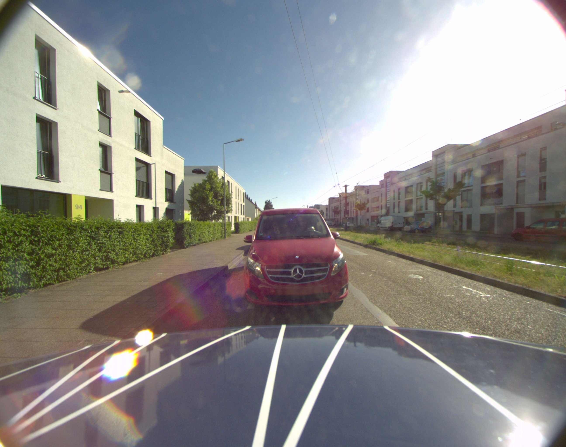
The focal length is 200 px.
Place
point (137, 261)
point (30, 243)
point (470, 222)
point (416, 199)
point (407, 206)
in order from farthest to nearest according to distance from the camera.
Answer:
point (407, 206) > point (416, 199) > point (470, 222) > point (137, 261) > point (30, 243)

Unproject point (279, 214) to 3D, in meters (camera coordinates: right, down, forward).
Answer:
(-0.11, -0.29, 5.36)

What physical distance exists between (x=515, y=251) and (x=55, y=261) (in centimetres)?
1812

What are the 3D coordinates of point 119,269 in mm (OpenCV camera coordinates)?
(-5455, 1463, 6586)

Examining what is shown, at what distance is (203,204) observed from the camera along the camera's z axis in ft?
57.1

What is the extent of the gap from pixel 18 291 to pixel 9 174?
17.1 feet

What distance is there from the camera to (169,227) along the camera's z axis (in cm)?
888

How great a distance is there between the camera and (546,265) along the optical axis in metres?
7.07

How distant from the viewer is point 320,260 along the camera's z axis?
3306mm

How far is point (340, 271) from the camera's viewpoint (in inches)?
135

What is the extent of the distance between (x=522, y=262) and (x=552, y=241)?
33.6ft

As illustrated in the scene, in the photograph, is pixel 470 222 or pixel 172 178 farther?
pixel 470 222

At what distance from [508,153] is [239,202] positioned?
38659mm

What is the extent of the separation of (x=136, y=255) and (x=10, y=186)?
14.3 feet

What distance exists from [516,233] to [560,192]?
8.89m

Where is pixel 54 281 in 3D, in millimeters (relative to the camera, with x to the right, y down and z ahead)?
(-5266, 1273, 4555)

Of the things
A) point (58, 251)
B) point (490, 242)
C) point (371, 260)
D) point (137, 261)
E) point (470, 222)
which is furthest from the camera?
point (470, 222)

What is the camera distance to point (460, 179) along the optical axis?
1117 inches

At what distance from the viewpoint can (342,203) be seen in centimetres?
7987

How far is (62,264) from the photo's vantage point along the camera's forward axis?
467 centimetres

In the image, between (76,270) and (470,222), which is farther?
(470,222)

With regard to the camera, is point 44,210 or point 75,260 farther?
point 44,210

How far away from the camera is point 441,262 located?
21.5ft
